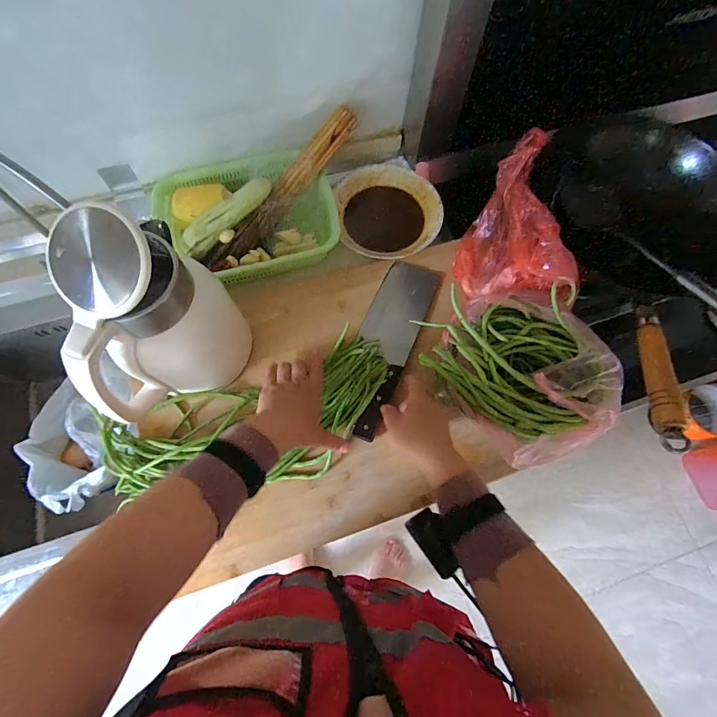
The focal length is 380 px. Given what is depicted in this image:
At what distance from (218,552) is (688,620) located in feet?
4.740

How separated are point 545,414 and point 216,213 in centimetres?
55.5

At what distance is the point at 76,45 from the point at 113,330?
39.9 cm

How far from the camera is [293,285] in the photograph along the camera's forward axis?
2.070ft

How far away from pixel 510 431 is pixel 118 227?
0.485m

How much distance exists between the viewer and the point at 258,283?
0.619m

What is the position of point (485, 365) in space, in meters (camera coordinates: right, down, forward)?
(0.168, 0.009, 0.505)

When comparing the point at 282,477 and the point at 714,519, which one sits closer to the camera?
the point at 282,477

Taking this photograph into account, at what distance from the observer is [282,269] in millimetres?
628

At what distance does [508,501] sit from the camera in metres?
1.339

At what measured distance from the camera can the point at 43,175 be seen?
60.0 centimetres

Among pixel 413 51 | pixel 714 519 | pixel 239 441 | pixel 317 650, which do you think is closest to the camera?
pixel 317 650

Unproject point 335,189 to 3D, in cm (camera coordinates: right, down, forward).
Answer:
(-4.1, -29.9, 67.6)

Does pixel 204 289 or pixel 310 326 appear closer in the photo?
pixel 204 289

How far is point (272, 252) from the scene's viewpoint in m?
0.637

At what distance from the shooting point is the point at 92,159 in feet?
1.935

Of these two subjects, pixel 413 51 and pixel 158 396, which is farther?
pixel 413 51

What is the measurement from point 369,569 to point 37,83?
1296 mm

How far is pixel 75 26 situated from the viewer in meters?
0.471

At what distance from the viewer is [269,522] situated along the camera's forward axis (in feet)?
1.693

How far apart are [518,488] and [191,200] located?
1.300 m

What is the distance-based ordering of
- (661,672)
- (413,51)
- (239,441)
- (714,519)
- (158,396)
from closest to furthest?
(239,441)
(158,396)
(413,51)
(661,672)
(714,519)

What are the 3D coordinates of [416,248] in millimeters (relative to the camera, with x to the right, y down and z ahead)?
(99, -187, 651)
